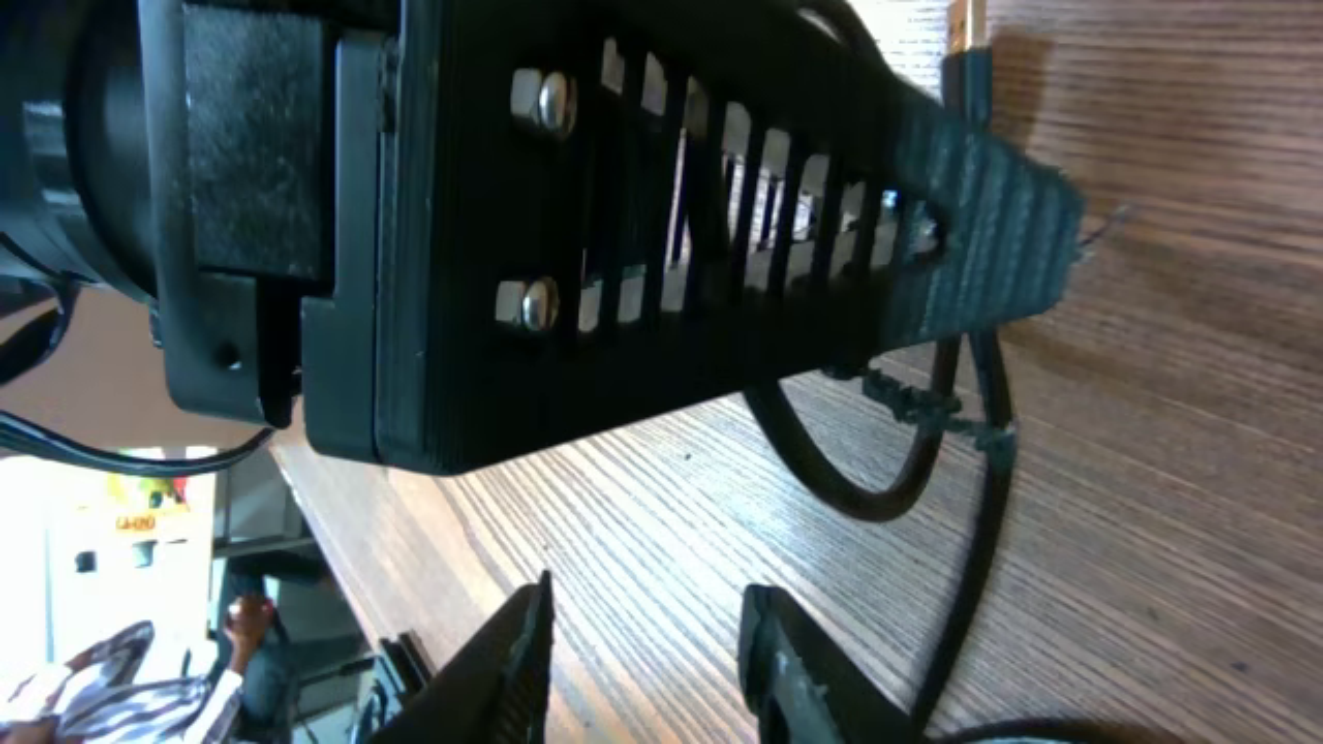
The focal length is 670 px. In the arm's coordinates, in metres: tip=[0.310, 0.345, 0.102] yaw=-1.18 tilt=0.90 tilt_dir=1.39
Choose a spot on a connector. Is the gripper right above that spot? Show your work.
Connector: pixel (966, 32)
Going straight down, the gripper lands at: (974, 508)
Gap right in the picture ≈ 0.000 m
Gap up in the picture ≈ 0.123 m
Picture right, in the arm's axes = (cos(yaw), sin(yaw)) = (cos(-1.18), sin(-1.18)) = (0.381, -0.925)
Picture up, in the arm's axes = (-sin(yaw), cos(yaw)) = (0.925, 0.381)
Move = gap right × picture right + gap up × picture up = 0.000 × (0.381, -0.925) + 0.123 × (0.925, 0.381) = (0.114, 0.047) m
New position = tip + move = (0.310, 0.345) + (0.114, 0.047) = (0.424, 0.392) m
Distance to move = √(0.114² + 0.047²) = 0.123 m
Lined up (within 0.02 m)? 0.123 ≥ 0.02, so no
